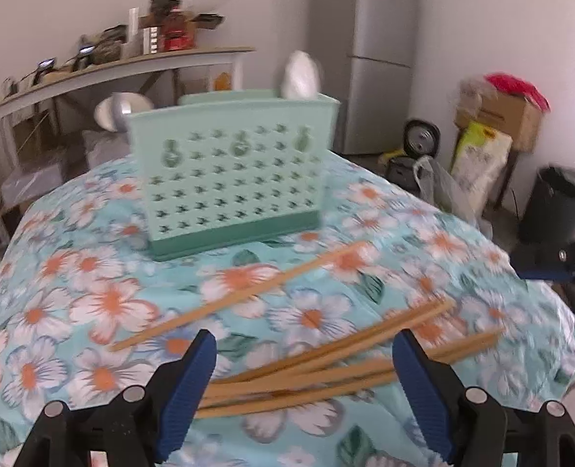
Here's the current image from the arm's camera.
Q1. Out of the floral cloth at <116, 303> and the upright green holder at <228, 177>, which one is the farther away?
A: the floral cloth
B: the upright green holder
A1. B: the upright green holder

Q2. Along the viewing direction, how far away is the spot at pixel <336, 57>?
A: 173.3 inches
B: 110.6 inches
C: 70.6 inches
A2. C: 70.6 inches

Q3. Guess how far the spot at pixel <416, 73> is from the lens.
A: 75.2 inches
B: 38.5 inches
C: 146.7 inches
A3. A: 75.2 inches

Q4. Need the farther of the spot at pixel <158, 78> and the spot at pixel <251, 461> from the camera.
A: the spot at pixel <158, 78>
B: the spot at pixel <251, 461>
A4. A: the spot at pixel <158, 78>

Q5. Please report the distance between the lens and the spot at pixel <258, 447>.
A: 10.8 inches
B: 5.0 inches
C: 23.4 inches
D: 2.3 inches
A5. B: 5.0 inches

